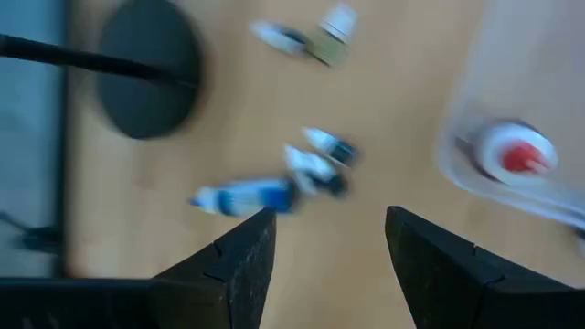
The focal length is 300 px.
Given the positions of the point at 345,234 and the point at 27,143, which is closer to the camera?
the point at 345,234

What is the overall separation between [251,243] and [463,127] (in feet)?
0.738

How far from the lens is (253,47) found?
290mm

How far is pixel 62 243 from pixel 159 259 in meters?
0.187

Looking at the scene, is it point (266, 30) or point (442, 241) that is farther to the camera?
point (266, 30)

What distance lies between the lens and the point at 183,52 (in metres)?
0.288

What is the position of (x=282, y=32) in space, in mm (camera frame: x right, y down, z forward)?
(-11, -120, 262)

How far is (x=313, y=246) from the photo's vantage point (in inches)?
11.71

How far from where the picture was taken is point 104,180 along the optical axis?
38.9 centimetres

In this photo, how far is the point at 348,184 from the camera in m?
0.276

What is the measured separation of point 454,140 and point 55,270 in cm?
56.3

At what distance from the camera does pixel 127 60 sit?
0.969ft

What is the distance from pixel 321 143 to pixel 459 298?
0.210m

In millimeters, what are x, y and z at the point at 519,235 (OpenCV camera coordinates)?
(179, 54, 234)

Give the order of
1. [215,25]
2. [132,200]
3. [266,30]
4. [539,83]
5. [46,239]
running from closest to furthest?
1. [539,83]
2. [266,30]
3. [215,25]
4. [132,200]
5. [46,239]

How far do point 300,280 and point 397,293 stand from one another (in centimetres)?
9.6

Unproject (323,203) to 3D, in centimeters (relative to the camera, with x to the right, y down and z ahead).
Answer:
(2.7, 3.5, 28.7)

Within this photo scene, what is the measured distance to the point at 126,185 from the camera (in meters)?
0.376

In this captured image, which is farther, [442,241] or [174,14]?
[174,14]

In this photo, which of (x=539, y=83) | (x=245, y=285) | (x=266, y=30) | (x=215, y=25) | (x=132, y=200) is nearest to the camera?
(x=245, y=285)

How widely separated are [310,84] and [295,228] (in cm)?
14.2

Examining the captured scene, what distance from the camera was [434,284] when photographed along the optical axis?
7.2cm

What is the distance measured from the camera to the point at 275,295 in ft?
1.054
